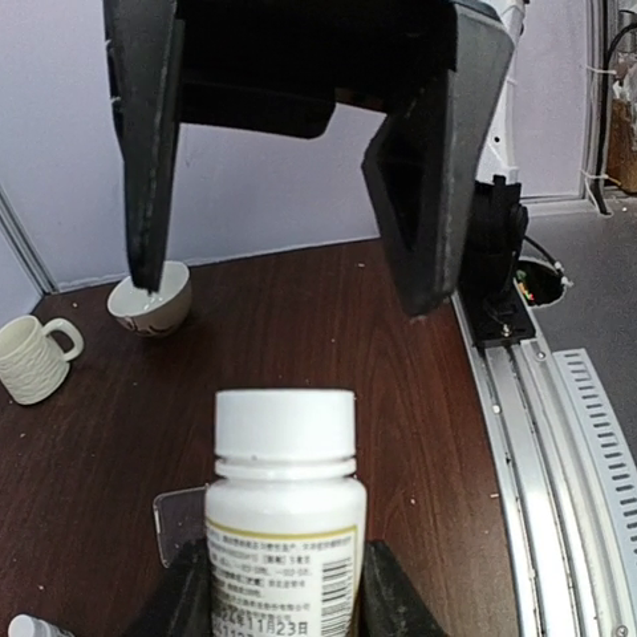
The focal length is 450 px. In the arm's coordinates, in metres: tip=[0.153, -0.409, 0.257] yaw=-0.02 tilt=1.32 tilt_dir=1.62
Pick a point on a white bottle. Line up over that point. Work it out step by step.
White bottle: pixel (287, 500)
Where the gripper would land: (285, 563)
Offset right in the image ~ 0.008 m
Offset up in the image ~ 0.000 m
Image right, in the arm's axes = (cos(yaw), sin(yaw)) = (cos(-0.02), sin(-0.02)) = (1.000, -0.020)
Image up, in the arm's axes = (-sin(yaw), cos(yaw)) = (0.020, 1.000)
Move = offset right * image right + offset up * image up = 0.008 * (1.000, -0.020) + 0.000 * (0.020, 1.000) = (0.008, 0.000) m
New position = tip + move = (0.153, -0.409) + (0.008, 0.000) = (0.161, -0.409) m
Length of the move = sqrt(0.008**2 + 0.000**2) = 0.008 m
Already lined up (within 0.02 m)? 0.008 < 0.02, so yes
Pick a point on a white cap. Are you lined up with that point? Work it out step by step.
White cap: pixel (275, 425)
Where the gripper would land: (285, 563)
Offset right in the image ~ 0.008 m, after correcting for the viewing angle (in raw pixels, the point is left of the landing spot)
Offset up in the image ~ 0.011 m
Image right, in the arm's axes = (cos(yaw), sin(yaw)) = (cos(-0.02), sin(-0.02)) = (1.000, -0.020)
Image up, in the arm's axes = (-sin(yaw), cos(yaw)) = (0.020, 1.000)
Move = offset right * image right + offset up * image up = 0.008 * (1.000, -0.020) + 0.011 * (0.020, 1.000) = (0.008, 0.011) m
New position = tip + move = (0.153, -0.409) + (0.008, 0.011) = (0.161, -0.398) m
Length of the move = sqrt(0.008**2 + 0.011**2) = 0.014 m
Lined up (within 0.02 m)? 0.014 < 0.02, so yes
